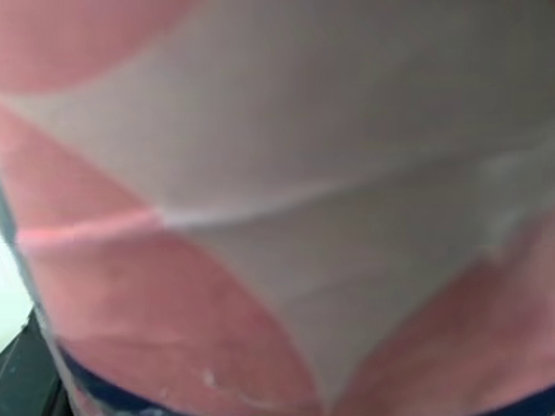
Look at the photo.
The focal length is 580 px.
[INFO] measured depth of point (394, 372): 2 inches.
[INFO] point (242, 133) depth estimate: 2 inches.
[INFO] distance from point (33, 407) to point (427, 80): 2 inches.
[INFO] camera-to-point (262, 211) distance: 2 inches.
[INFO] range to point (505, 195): 2 inches.
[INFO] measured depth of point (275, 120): 2 inches.
